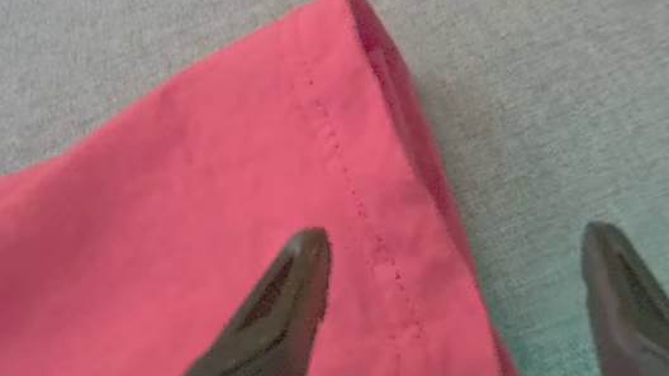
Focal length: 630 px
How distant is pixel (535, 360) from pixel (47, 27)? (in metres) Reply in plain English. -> Looks like 0.200 m.
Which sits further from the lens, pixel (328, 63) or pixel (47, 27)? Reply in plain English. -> That would be pixel (47, 27).
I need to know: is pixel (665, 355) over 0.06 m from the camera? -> Yes
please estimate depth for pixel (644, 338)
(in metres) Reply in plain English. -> Its depth is about 0.075 m.
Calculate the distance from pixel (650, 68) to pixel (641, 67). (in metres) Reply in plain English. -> It comes to 0.002 m.
